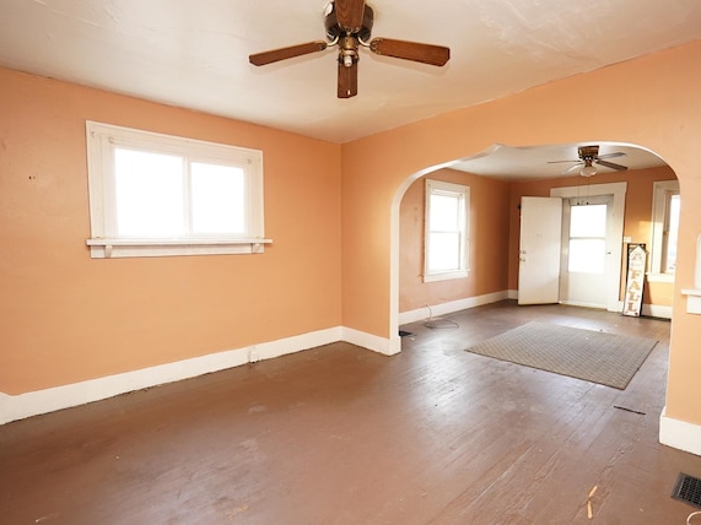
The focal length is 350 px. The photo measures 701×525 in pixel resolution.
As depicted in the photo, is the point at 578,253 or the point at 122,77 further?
the point at 578,253

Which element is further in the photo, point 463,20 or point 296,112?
point 296,112

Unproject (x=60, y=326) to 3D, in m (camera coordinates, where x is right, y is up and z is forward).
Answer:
(-2.16, -0.48, 2.57)

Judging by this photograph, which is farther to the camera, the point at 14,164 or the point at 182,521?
the point at 14,164

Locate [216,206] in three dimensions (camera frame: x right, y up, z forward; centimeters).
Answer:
(-127, 53, 328)

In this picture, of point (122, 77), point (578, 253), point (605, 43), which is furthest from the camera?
point (578, 253)

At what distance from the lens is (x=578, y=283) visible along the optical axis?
6397 mm

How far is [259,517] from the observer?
5.28 ft

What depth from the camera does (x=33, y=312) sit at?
246cm

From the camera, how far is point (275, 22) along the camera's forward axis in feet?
5.99

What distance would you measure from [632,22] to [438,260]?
4058 mm

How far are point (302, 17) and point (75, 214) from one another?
2.18 metres

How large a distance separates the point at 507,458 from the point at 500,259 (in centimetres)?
549

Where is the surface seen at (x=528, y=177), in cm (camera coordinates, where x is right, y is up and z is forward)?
(329, 158, 640)

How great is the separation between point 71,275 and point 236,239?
128 cm

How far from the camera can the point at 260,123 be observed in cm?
342

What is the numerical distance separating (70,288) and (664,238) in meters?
7.63

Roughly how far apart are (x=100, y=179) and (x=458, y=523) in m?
3.21

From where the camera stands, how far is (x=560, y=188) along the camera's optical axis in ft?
21.1

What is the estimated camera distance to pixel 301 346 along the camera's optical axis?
395 centimetres

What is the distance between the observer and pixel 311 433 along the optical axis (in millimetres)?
2311

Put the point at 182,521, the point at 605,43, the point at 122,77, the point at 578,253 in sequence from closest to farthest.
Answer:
the point at 182,521 → the point at 605,43 → the point at 122,77 → the point at 578,253

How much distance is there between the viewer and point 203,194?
3.19 m
